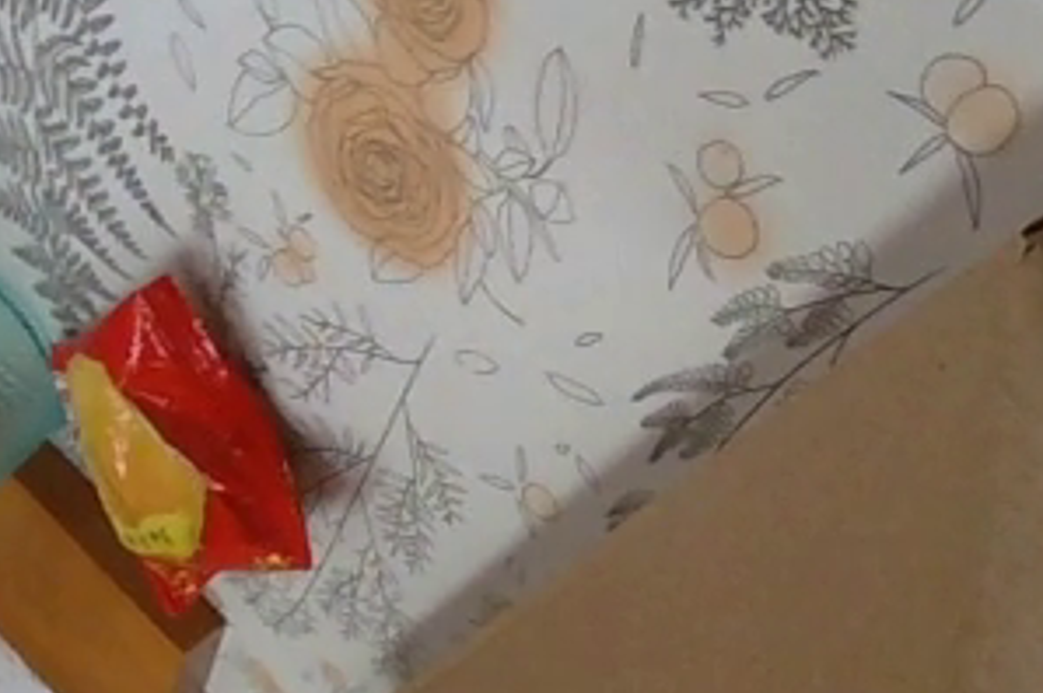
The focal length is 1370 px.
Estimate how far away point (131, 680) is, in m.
0.453
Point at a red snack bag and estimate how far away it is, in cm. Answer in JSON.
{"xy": [180, 442], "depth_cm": 32.9}
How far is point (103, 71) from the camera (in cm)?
31.6
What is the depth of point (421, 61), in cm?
24.8
